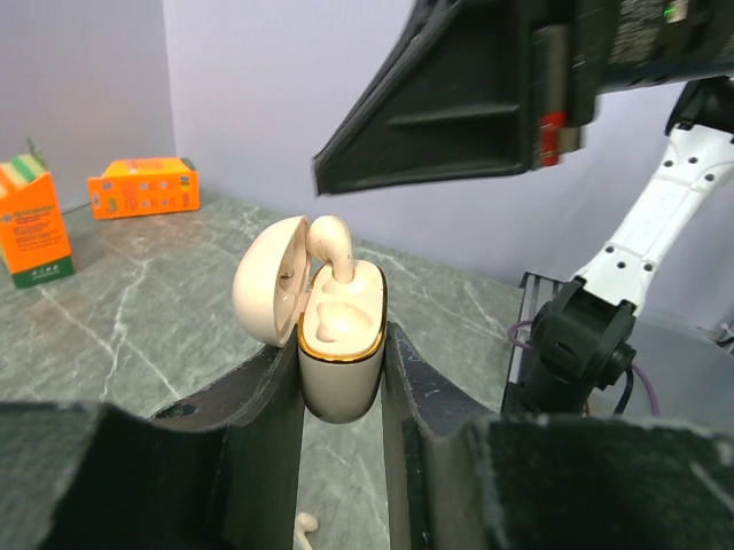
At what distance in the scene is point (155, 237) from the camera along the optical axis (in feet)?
2.262

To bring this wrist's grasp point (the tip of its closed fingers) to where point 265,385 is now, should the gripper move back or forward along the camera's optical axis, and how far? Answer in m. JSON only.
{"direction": "back", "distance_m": 0.059}

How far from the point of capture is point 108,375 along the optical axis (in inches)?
18.01

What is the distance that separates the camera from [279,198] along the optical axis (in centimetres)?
85.6

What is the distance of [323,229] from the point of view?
140 millimetres

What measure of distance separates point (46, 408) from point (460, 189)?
721 mm

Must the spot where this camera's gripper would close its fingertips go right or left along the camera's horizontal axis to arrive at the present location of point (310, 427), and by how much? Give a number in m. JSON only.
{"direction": "left", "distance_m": 0.048}

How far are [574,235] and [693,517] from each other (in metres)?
0.723

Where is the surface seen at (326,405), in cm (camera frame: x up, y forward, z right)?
(-3.3, 11.5, -1.0)

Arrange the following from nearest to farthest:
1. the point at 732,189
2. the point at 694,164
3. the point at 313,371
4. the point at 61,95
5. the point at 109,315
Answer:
the point at 313,371
the point at 694,164
the point at 109,315
the point at 732,189
the point at 61,95

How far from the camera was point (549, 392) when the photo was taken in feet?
1.478

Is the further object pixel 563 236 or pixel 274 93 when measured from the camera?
pixel 274 93

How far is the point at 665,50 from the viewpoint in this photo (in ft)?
0.537

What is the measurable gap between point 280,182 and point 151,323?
1.305 feet

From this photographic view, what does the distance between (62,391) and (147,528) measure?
480 mm

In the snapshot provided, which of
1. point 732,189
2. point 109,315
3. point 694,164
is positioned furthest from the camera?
point 732,189

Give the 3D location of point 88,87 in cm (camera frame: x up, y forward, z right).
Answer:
(29.9, 69.6, -43.4)

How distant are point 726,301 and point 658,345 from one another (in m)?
0.128

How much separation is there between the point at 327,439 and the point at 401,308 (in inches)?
9.37

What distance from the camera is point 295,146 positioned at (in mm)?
789

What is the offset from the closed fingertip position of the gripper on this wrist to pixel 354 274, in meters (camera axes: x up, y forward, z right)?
(0.019, -0.012, 0.003)

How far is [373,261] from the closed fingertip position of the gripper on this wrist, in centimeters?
56.9

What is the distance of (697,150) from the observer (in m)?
0.406

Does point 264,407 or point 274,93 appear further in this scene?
point 274,93

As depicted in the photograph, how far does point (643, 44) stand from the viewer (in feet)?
0.523

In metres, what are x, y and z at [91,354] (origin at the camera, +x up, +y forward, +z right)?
(-0.082, 0.476, -0.294)

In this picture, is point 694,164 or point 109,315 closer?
point 694,164
